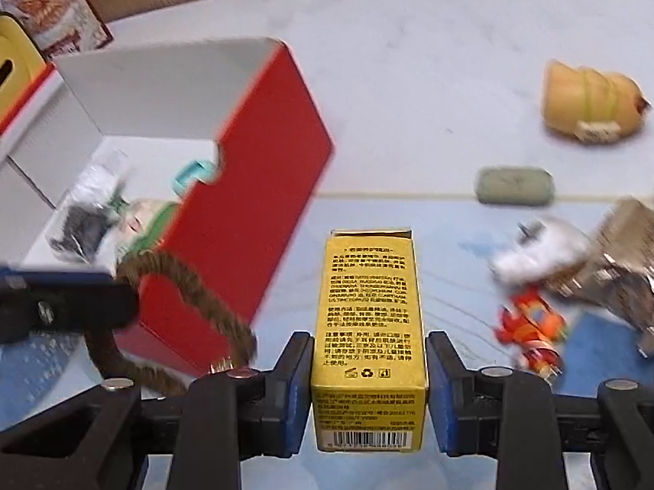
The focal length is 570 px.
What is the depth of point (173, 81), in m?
0.425
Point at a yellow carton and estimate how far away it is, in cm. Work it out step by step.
Location: (370, 335)
Edge pixels: (315, 341), (423, 341)
Span in pixels = 423 − 315 = 108 px
True span ≈ 2.5 cm
Depth = focal length × true span / span in pixels = 570 × 2.5 / 108 = 13.2 cm
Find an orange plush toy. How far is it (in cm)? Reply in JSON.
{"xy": [592, 106], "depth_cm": 34.0}
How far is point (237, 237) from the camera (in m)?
0.328
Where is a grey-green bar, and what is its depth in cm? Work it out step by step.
Location: (516, 186)
Edge pixels: (474, 187), (555, 187)
Span in pixels = 555 − 474 = 81 px
True span ≈ 5.1 cm
Depth = focal length × true span / span in pixels = 570 × 5.1 / 81 = 35.9 cm
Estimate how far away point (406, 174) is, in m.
0.394
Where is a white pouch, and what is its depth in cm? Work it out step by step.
Location: (542, 255)
Edge pixels: (492, 272), (581, 232)
Span in pixels = √((581 − 492)² + (272 − 232)²) = 98 px
True span ≈ 5.3 cm
Depth = focal length × true span / span in pixels = 570 × 5.3 / 98 = 30.8 cm
